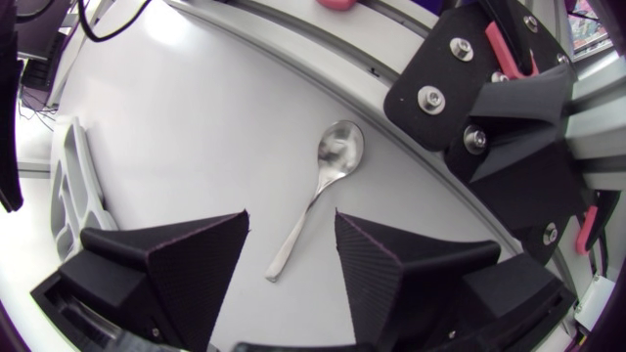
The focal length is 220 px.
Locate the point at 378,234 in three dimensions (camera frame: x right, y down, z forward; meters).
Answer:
(0.024, 0.024, 0.065)

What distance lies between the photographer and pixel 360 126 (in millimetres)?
145

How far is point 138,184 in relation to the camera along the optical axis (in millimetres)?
198

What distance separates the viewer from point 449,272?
3.7cm

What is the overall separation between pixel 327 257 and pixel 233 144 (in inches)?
4.37

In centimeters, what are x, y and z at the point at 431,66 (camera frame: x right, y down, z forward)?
(6.5, -4.7, 9.2)

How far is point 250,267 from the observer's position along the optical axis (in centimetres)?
16.0

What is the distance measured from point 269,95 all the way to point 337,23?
0.075 metres

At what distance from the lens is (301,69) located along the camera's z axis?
134mm

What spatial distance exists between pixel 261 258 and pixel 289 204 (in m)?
0.050

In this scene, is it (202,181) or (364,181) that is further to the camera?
(202,181)

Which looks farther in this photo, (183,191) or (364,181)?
(183,191)

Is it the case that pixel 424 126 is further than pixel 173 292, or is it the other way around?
pixel 424 126

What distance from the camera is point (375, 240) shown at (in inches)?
2.30

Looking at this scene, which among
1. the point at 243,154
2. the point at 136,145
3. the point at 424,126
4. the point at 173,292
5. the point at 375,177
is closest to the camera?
the point at 173,292

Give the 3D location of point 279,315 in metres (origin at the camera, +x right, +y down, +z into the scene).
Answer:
(-0.021, 0.130, 0.152)

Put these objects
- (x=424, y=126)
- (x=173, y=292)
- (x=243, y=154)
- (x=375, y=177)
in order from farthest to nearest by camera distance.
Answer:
(x=243, y=154), (x=375, y=177), (x=424, y=126), (x=173, y=292)

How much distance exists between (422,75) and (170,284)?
130 millimetres

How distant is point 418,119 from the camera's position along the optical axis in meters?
0.094

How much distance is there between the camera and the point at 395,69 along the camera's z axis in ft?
0.335

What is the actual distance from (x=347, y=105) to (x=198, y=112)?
129mm

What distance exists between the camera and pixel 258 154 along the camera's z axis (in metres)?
0.162

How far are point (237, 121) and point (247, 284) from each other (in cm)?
13.4
